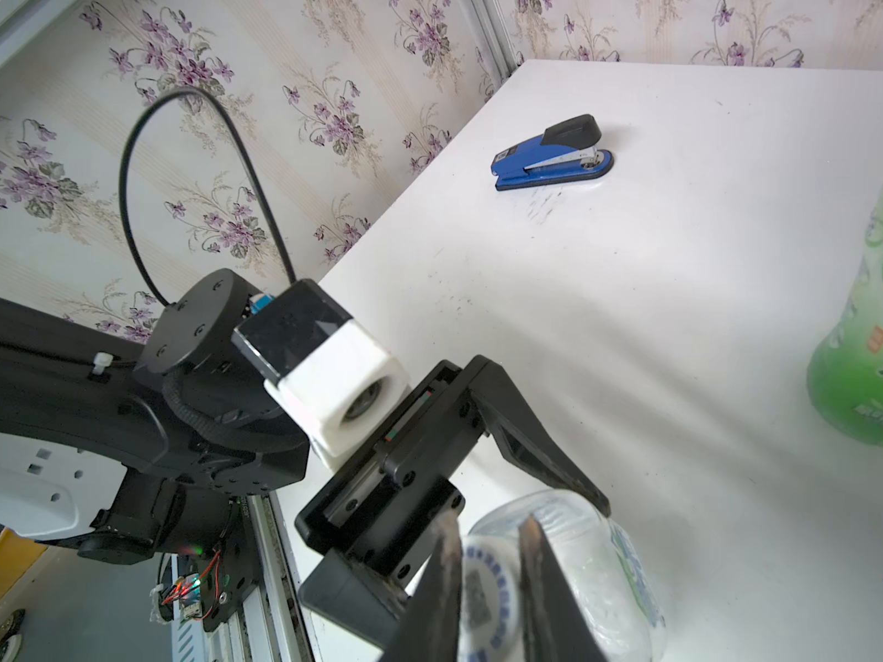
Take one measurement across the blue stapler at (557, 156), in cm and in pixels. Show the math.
Physical size: about 13.3 cm
Edge pixels: (497, 177), (595, 144)
Size in pixels = sqrt((595 - 497)^2 + (177 - 144)^2) = 103 px
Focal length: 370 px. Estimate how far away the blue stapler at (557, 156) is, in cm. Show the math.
Distance = focal length * physical size / size in pixels = 370 * 13.3 / 103 = 47.8 cm
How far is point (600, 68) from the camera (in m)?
0.555
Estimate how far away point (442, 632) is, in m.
0.063
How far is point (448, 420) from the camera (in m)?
0.185
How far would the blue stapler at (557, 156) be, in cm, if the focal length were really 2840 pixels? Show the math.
Distance = focal length * physical size / size in pixels = 2840 * 13.3 / 103 = 366.7 cm
